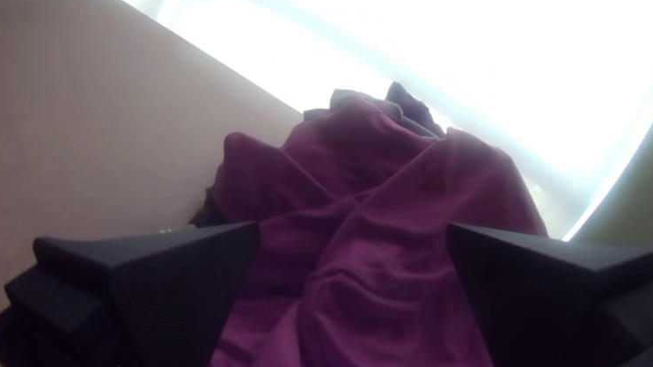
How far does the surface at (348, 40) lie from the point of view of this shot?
The z-distance from the camera to the surface at (348, 40) is 0.66m.
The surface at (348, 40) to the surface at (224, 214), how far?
distance from the surface at (348, 40) to the surface at (224, 214) is roughly 0.59m
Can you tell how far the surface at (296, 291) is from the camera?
The surface at (296, 291) lies at roughly 0.19m from the camera.
